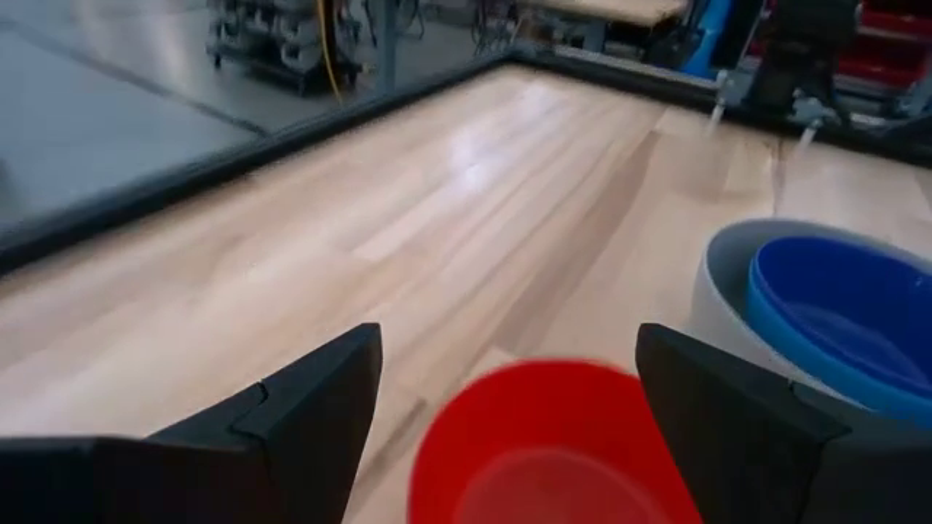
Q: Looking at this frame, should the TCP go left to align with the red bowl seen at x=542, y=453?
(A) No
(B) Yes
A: (A)
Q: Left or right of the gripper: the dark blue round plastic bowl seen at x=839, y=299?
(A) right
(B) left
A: (A)
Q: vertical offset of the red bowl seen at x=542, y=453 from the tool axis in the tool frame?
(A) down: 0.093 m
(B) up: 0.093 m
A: (A)
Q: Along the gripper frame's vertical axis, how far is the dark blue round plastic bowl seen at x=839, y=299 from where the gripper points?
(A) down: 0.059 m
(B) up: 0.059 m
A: (A)
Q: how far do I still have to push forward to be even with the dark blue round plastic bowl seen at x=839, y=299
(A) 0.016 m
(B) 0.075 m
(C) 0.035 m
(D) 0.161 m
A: (D)
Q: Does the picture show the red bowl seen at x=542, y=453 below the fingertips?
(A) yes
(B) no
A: (A)
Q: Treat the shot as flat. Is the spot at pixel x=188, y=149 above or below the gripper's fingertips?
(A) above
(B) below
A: (A)
